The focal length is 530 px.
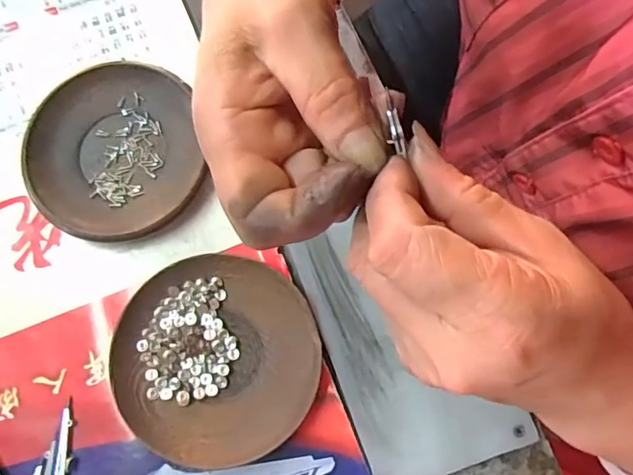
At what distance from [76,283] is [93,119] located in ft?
0.348

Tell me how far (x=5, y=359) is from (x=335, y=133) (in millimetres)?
260

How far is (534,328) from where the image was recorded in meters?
0.147

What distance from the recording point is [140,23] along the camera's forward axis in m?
0.366

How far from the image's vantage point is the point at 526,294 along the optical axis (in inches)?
5.81

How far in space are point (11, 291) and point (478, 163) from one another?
0.939 ft

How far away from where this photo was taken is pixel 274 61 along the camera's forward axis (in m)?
0.181

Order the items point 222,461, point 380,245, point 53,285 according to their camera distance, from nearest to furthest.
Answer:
point 380,245
point 222,461
point 53,285

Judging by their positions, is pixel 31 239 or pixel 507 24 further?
pixel 31 239

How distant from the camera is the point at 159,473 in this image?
0.302m

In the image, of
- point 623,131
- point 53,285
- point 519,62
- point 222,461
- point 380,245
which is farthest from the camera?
point 53,285

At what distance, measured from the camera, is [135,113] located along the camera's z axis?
1.129 ft

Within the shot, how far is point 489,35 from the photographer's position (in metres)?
0.236

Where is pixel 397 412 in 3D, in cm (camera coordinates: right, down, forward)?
(4.5, 9.8, 30.0)

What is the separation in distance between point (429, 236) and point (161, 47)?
0.279 meters

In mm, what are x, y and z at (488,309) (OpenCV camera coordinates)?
(48, 20, 147)

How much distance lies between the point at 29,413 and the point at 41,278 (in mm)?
79

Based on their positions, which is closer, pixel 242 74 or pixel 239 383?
pixel 242 74

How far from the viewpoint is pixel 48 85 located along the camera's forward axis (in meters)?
0.357

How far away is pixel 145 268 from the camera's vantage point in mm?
326

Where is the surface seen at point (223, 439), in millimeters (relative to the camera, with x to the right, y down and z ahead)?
(-51, 112, 295)

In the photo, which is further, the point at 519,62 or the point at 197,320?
the point at 197,320

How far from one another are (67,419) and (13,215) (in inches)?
5.18
